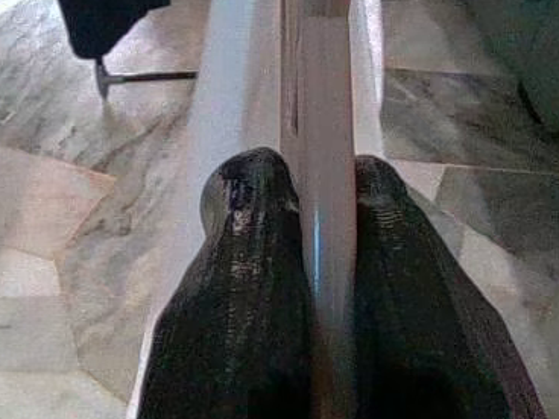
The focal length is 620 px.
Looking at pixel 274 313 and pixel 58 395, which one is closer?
pixel 274 313

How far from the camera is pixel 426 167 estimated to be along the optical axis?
1101 mm

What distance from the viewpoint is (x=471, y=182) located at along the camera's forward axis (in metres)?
1.073

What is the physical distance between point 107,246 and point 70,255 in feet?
0.190

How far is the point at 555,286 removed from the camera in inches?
36.69

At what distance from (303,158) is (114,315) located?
0.879 m

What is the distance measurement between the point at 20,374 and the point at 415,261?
34.97 inches

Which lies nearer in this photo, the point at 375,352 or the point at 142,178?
the point at 375,352

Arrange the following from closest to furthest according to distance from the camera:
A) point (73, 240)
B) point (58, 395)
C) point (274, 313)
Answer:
point (274, 313)
point (58, 395)
point (73, 240)

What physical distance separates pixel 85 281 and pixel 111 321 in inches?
3.37

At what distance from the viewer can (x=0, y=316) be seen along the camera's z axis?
35.51 inches

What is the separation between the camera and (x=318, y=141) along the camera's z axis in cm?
7.6

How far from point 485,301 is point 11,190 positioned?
112.2 centimetres

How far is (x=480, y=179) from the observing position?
1.079m

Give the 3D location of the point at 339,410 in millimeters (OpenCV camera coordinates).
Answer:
(6, 21, 65)

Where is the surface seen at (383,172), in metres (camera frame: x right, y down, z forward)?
(0.014, -0.005, 0.081)

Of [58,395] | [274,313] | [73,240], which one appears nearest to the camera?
[274,313]

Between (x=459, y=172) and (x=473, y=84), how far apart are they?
273mm

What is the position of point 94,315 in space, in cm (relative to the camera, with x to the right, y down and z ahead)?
(-27.1, 15.4, 90.5)

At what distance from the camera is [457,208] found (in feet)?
3.386

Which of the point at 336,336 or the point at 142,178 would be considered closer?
the point at 336,336

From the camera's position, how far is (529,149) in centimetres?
112.9

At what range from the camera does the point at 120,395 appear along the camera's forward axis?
0.826m
